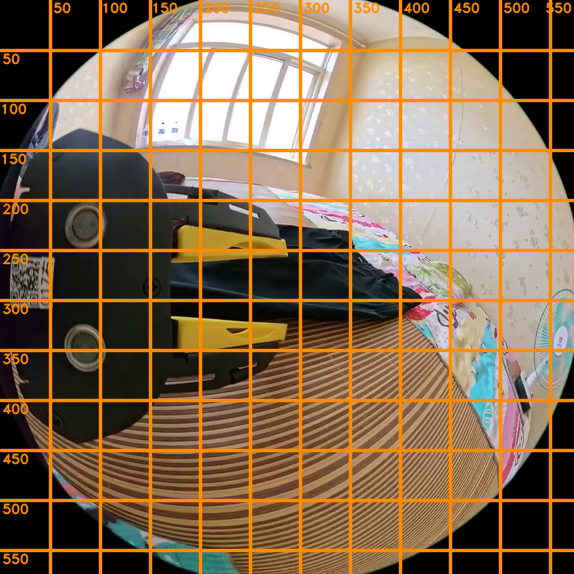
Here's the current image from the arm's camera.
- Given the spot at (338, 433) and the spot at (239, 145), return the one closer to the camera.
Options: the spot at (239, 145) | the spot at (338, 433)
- the spot at (338, 433)
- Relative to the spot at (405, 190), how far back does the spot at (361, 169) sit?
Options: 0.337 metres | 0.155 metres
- 0.337 metres
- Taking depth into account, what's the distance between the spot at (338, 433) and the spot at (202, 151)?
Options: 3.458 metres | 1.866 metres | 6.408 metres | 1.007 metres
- 1.866 metres
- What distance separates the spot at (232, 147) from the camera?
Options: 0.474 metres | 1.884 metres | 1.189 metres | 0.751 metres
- 1.189 metres
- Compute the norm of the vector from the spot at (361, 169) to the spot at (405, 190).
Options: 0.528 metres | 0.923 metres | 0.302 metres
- 0.528 metres
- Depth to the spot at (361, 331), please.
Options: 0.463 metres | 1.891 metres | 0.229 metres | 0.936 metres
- 0.229 metres
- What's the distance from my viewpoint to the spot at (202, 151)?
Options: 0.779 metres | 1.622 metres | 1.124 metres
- 1.124 metres
